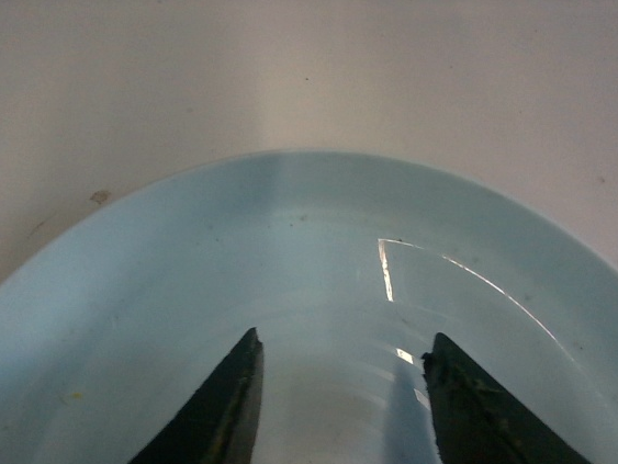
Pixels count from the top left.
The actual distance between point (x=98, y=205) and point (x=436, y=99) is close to 134 millimeters.
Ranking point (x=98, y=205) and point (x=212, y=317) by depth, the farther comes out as point (x=98, y=205).
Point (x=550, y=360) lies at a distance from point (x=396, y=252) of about 50 millimeters.
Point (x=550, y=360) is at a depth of 118 millimeters.
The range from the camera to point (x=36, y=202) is 145 millimeters.
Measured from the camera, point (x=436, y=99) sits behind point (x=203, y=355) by 65 millimeters.
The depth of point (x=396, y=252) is 132 millimeters.
